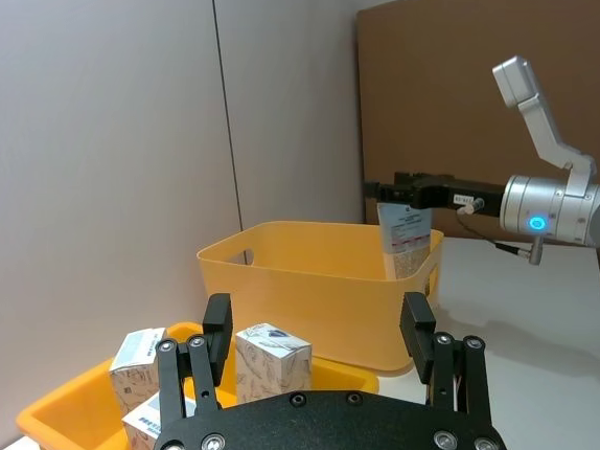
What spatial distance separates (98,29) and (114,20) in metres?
0.03

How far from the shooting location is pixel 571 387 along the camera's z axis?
0.42 m

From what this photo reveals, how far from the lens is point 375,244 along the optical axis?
0.62 metres

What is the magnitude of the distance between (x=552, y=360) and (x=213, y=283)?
41.6 centimetres

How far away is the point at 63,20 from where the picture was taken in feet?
1.36

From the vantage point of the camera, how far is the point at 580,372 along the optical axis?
1.449 ft

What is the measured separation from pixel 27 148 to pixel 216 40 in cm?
31.3

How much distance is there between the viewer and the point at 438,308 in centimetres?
60.9

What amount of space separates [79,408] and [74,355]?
104 millimetres

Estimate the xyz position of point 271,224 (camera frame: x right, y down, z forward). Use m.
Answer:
(-0.048, -0.001, 0.695)

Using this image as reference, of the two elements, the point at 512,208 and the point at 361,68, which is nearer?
the point at 512,208

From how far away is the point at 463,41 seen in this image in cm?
80.0

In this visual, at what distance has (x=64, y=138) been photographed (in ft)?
1.39

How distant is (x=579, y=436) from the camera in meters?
0.36

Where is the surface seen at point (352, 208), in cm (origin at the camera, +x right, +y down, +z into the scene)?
(13.0, -4.0, 101.7)

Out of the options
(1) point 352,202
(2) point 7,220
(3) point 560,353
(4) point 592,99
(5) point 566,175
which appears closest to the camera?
(2) point 7,220

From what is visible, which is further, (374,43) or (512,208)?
(374,43)

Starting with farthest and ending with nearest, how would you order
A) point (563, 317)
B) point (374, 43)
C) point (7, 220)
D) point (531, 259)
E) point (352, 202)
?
point (352, 202)
point (374, 43)
point (563, 317)
point (531, 259)
point (7, 220)

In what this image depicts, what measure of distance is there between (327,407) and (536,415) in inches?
14.05

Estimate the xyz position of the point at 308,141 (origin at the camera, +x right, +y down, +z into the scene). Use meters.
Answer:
(0.018, -0.166, 0.823)

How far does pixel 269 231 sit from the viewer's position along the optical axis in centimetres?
69.2

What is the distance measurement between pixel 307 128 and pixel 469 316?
458 mm

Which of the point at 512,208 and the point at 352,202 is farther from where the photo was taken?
the point at 352,202
